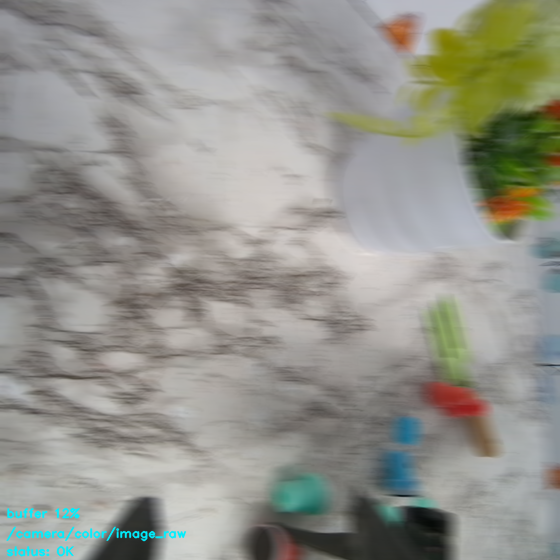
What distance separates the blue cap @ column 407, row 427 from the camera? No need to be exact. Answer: 365 millimeters
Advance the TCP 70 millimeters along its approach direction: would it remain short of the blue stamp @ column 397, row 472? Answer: Yes
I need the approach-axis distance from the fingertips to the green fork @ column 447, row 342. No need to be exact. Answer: 307 millimeters
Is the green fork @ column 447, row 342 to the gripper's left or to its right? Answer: Right
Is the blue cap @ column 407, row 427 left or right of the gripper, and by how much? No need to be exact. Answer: 160 millimeters to the right
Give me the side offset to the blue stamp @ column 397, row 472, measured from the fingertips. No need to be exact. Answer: 136 millimeters to the right
